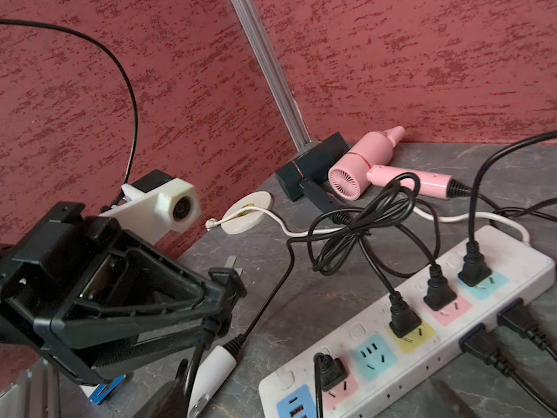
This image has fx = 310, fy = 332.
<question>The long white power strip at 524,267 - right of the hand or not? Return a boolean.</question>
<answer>True</answer>
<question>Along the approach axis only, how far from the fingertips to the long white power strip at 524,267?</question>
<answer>182 mm.</answer>
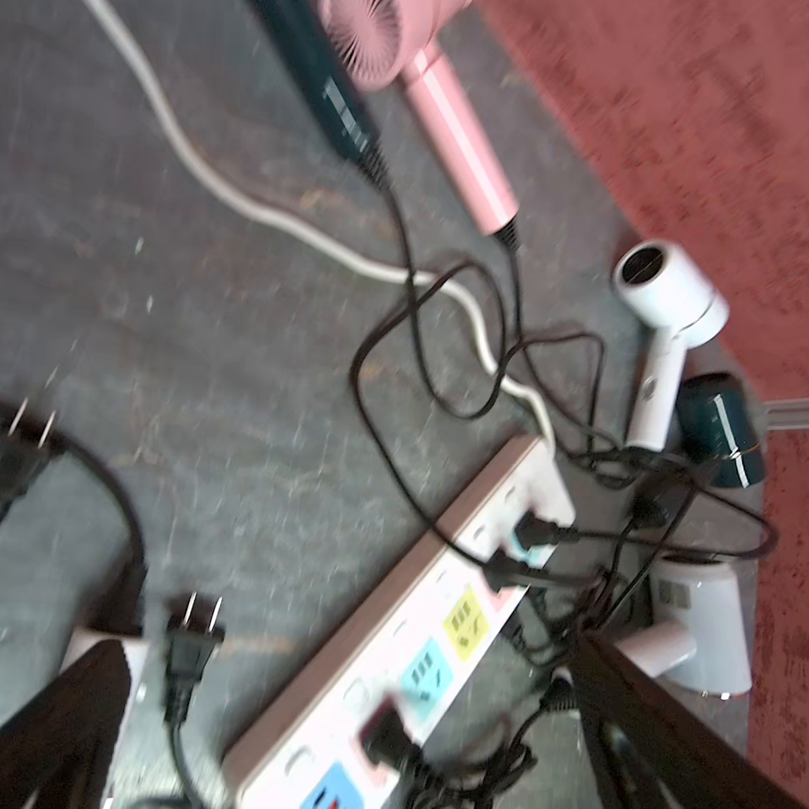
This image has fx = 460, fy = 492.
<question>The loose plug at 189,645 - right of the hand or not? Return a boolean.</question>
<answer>False</answer>
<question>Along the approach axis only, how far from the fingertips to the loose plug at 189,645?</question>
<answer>84 mm.</answer>
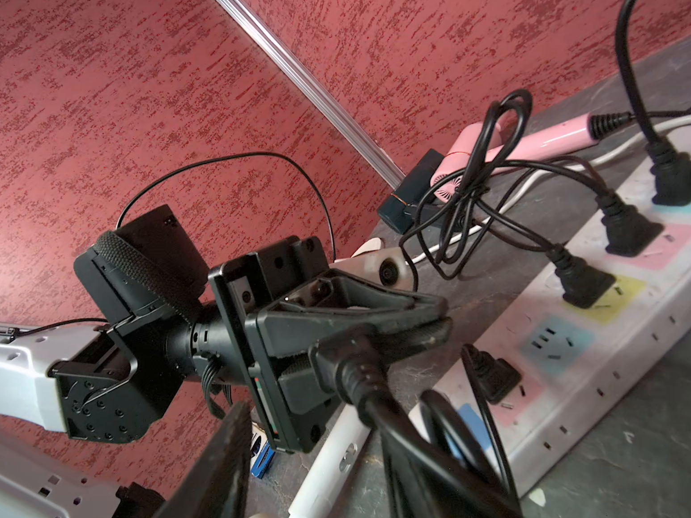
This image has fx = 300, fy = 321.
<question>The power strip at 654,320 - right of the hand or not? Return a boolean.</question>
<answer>True</answer>
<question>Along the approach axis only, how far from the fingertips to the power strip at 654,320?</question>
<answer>74 mm.</answer>
